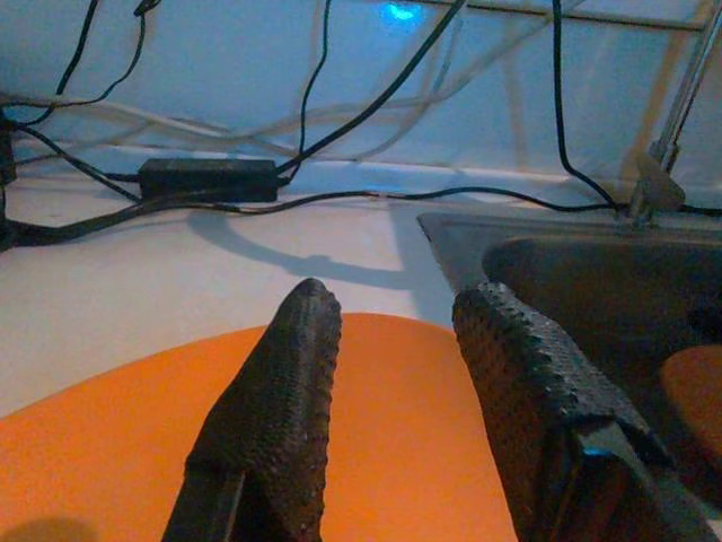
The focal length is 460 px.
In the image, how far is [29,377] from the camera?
212mm

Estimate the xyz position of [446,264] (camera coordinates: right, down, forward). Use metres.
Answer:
(0.065, -0.006, 0.367)

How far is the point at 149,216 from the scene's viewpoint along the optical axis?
408 mm

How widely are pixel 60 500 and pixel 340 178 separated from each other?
41.6 cm

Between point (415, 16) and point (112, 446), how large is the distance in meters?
0.448

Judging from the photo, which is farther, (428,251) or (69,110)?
(69,110)

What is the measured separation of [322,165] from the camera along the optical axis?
1.676 feet

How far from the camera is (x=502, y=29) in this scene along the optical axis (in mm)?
464

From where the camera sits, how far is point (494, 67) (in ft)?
1.586

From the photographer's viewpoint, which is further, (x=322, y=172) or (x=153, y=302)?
(x=322, y=172)

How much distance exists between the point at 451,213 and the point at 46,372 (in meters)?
0.378

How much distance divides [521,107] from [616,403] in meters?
0.509

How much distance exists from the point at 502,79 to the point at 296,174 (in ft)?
0.815

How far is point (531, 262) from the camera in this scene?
1.523 ft

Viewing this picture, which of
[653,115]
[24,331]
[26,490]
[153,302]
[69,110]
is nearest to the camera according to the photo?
[26,490]

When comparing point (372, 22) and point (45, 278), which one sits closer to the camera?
point (45, 278)

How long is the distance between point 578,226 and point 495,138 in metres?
0.136

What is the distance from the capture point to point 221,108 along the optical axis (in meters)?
0.471

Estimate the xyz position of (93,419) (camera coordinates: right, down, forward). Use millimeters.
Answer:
(-104, 56, 172)

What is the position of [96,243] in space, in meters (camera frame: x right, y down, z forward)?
(-0.209, -0.023, 0.351)

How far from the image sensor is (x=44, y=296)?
27.8 centimetres

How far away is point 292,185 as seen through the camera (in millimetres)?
504

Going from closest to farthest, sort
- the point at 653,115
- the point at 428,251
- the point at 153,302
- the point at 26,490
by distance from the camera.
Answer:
the point at 26,490 < the point at 153,302 < the point at 428,251 < the point at 653,115
